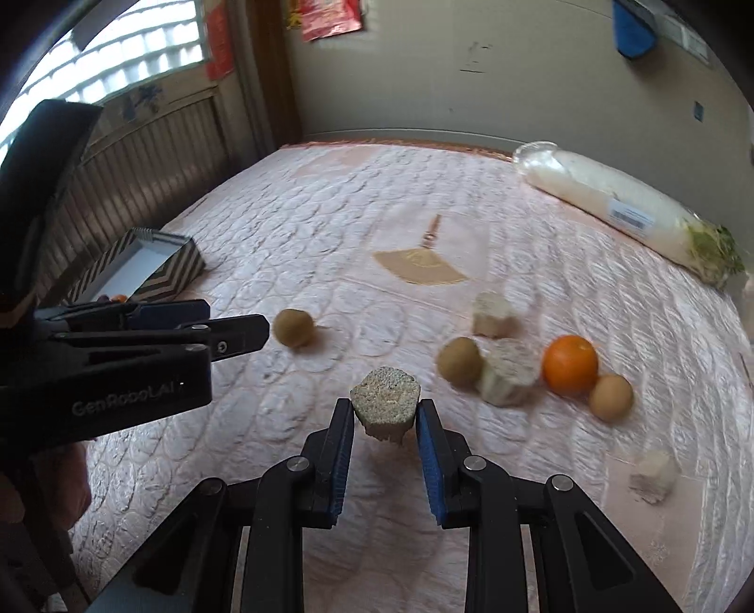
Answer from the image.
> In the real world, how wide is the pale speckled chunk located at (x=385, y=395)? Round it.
Close to 3 centimeters.
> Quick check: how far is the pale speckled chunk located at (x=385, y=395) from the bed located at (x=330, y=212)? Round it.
That's roughly 23 centimeters.
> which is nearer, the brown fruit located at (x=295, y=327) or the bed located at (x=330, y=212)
It looks like the brown fruit is nearer.
